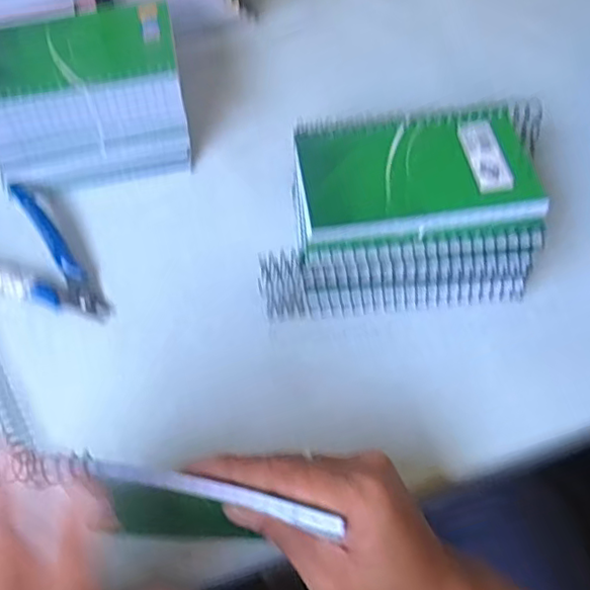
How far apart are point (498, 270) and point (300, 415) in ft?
0.454

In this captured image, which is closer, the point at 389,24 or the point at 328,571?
the point at 328,571

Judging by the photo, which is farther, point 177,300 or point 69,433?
point 177,300

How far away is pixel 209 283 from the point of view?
405mm

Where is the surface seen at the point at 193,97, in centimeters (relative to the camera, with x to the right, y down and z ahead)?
(-7.6, -14.9, 46.8)

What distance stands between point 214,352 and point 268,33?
0.940ft

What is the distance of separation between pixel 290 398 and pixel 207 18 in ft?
0.980

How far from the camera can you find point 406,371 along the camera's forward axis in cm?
37.1

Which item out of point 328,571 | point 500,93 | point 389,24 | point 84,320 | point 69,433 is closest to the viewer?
point 328,571

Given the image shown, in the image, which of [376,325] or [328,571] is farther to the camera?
[376,325]

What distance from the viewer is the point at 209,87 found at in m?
0.477

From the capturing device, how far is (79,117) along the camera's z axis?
40.3 centimetres

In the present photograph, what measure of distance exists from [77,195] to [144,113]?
7.8 centimetres

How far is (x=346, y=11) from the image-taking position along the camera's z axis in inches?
21.00

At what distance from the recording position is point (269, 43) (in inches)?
20.21

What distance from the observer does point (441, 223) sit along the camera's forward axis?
353mm

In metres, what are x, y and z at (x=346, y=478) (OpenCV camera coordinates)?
(0.021, 0.076, 0.270)

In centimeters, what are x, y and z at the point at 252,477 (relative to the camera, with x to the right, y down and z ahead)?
(-1.8, 7.6, 26.9)

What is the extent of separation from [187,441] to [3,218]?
21.3cm

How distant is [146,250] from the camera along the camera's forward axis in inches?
16.37

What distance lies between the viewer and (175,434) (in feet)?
1.172

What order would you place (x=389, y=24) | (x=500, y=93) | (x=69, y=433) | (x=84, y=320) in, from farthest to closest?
(x=389, y=24)
(x=500, y=93)
(x=84, y=320)
(x=69, y=433)

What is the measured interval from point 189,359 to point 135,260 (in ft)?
0.266
